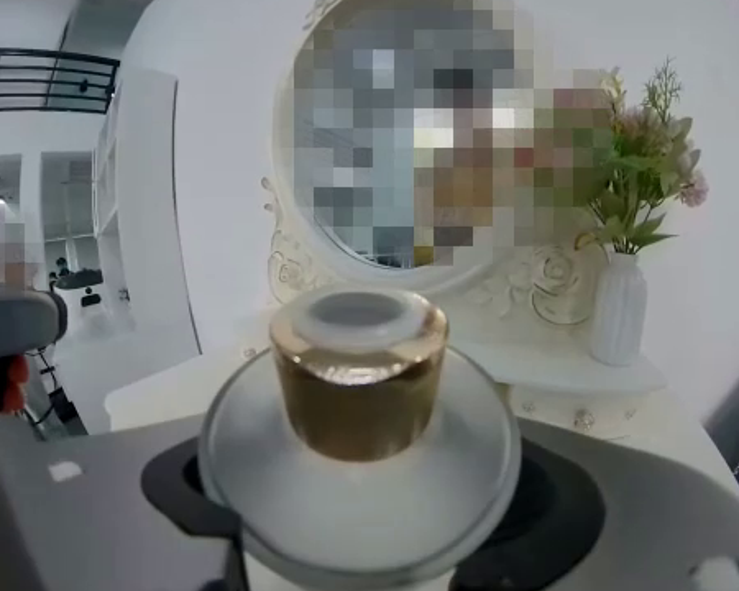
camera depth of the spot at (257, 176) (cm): 53
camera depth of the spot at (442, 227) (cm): 38
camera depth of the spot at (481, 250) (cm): 34
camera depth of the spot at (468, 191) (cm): 34
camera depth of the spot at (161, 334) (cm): 84
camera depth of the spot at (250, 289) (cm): 65
